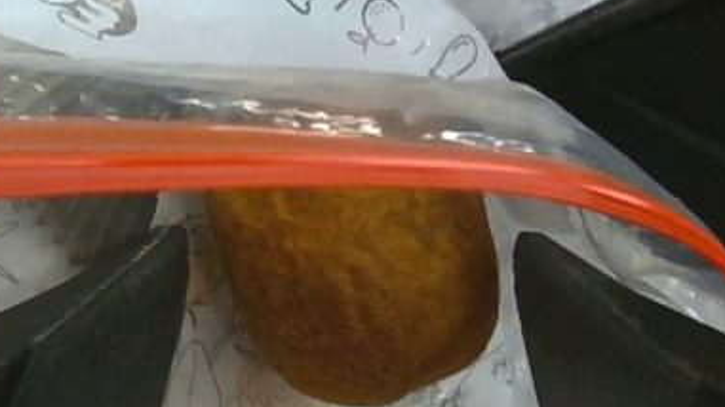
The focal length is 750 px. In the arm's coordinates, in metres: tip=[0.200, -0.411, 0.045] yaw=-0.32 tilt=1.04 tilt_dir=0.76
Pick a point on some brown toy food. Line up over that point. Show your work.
Brown toy food: at (352, 305)
Where the gripper would land: (347, 249)
Offset right in the image ≈ -0.011 m
Offset up in the image ≈ -0.007 m
Image right, in the arm's axes = (cos(yaw), sin(yaw)) = (cos(-0.32), sin(-0.32)) = (0.949, -0.315)
Image up, in the arm's axes = (-sin(yaw), cos(yaw)) = (0.315, 0.949)
Move = offset right * image right + offset up * image up = -0.011 * (0.949, -0.315) + (-0.007) * (0.315, 0.949) = (-0.013, -0.003) m
New position = tip + move = (0.200, -0.411) + (-0.013, -0.003) = (0.187, -0.414) m
Length of the move = sqrt((-0.013)^2 + (-0.003)^2) = 0.013 m
Already lined up (within 0.02 m)? 0.013 < 0.02, so yes
